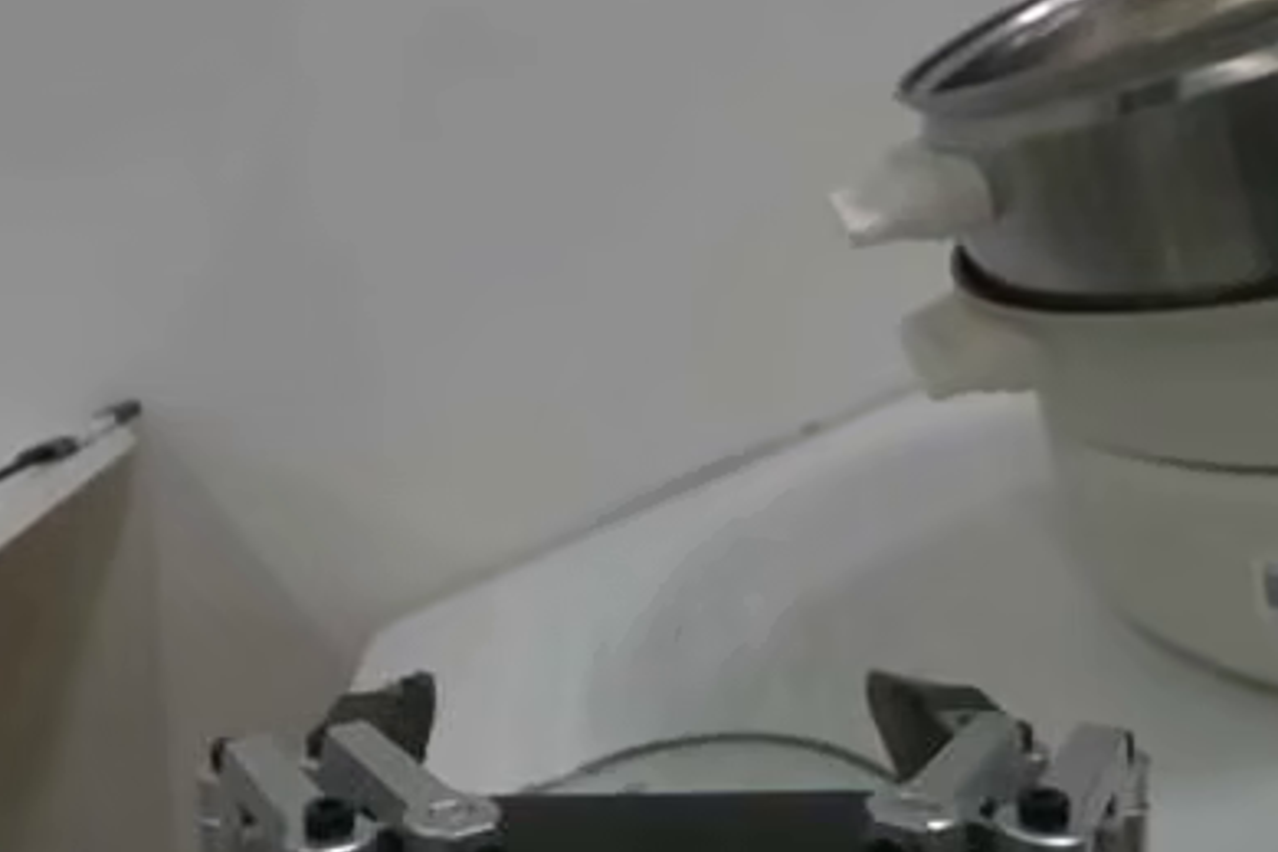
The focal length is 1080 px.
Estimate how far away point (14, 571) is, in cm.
78.0
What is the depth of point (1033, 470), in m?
0.553
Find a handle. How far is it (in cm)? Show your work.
Location: (925, 198)
Edges: (847, 228), (978, 169)
Apparent size = √((978 - 847)² + (228 - 169)²) = 144 px
Real size ≈ 4.5 cm
Depth = focal length · real size / apparent size = 1080 · 4.5 / 144 = 33.8 cm
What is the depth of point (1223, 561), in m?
0.331
